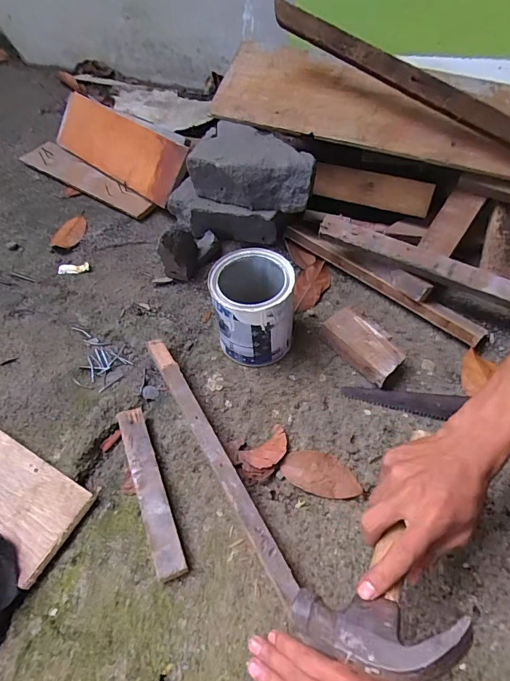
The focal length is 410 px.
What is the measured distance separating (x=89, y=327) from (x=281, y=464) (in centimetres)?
36.3

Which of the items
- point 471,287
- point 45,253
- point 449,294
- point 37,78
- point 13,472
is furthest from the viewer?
point 37,78

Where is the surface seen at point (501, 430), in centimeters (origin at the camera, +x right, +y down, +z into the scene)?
(21.0, 7.7, 35.1)

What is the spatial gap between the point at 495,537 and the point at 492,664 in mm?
119

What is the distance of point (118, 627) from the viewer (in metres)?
0.42

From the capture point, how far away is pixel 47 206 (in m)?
0.79

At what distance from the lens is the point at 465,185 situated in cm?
63.9

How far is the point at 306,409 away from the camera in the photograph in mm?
557

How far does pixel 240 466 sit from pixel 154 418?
0.14m

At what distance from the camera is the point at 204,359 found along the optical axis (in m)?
0.61

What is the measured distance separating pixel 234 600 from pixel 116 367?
34.6 centimetres

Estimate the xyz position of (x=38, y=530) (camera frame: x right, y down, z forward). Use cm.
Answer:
(-24.5, 21.5, 46.5)

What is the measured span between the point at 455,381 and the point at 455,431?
0.23 meters

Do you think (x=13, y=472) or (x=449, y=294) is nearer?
(x=13, y=472)

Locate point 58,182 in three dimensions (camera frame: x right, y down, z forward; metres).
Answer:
(-0.393, -0.316, 0.823)

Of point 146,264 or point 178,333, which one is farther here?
point 146,264

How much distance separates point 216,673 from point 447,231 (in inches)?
25.50

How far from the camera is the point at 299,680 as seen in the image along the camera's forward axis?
0.37 meters

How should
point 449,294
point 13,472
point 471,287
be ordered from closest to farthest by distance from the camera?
point 13,472 < point 471,287 < point 449,294

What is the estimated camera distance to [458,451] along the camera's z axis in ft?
1.19

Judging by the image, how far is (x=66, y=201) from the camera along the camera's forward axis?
31.42 inches

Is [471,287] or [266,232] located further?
[266,232]

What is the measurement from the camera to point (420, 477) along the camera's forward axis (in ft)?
1.15
